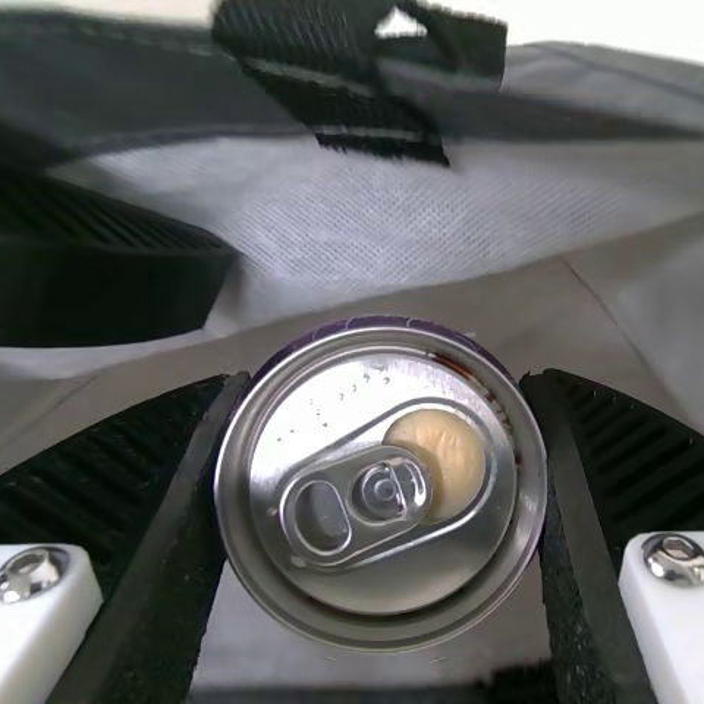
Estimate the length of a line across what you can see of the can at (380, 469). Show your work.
Real span ≈ 5.5 cm
Endpoints: (380, 317), (380, 650)
Span in the image = 650 - 317 = 333 px
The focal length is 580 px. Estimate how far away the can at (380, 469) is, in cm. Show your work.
Distance = focal length * real span / span in the image = 580 * 5.5 / 333 = 9.6 cm
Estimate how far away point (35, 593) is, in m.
0.060
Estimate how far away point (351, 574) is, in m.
0.096
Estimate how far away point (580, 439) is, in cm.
9.2
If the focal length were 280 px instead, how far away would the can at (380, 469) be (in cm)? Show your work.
Distance = focal length * real span / span in the image = 280 * 5.5 / 333 = 4.6 cm
